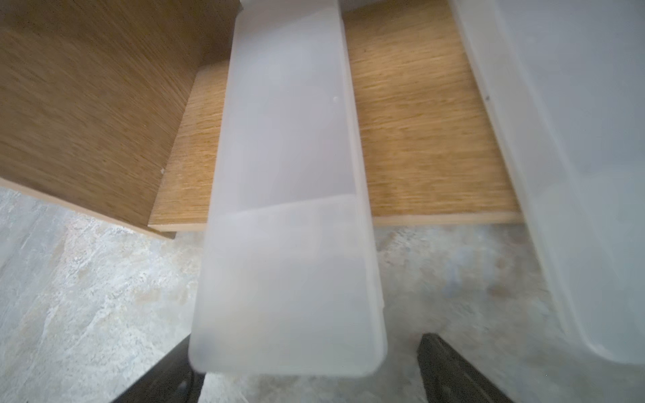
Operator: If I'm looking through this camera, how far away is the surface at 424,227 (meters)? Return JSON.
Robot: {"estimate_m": 0.119}
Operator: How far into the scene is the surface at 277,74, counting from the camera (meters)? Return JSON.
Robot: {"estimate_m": 0.128}
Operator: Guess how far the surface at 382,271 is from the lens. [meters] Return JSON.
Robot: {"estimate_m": 0.119}
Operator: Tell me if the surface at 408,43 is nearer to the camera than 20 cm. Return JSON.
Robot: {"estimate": true}
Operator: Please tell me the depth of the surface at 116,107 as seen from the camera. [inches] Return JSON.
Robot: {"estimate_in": 5.4}
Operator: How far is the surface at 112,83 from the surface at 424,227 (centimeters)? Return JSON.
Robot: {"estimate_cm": 19.7}
